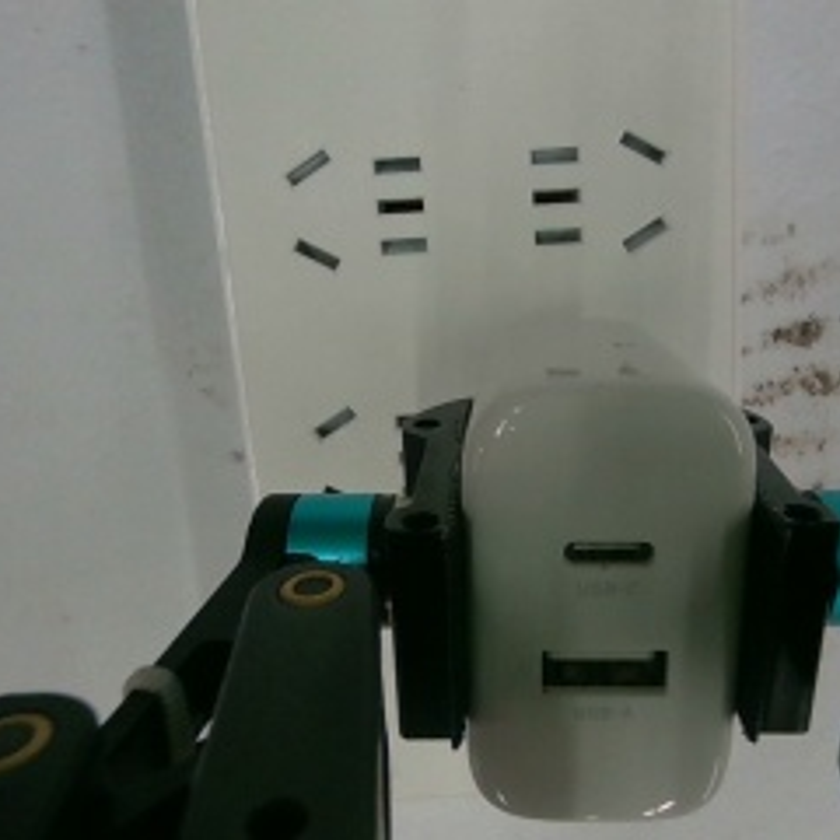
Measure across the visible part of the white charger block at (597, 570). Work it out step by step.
Real span ≈ 2.9 cm
Endpoints: (474, 570), (740, 570)
Span in pixels = 740 - 474 = 266 px
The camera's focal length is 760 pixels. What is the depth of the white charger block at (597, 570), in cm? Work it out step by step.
Depth = focal length · real span / span in pixels = 760 · 2.9 / 266 = 8.3 cm
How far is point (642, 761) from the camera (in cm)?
8.7
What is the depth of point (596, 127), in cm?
12.1
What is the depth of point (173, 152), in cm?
14.7
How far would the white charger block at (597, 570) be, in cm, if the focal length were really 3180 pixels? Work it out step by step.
Depth = focal length · real span / span in pixels = 3180 · 2.9 / 266 = 34.7 cm
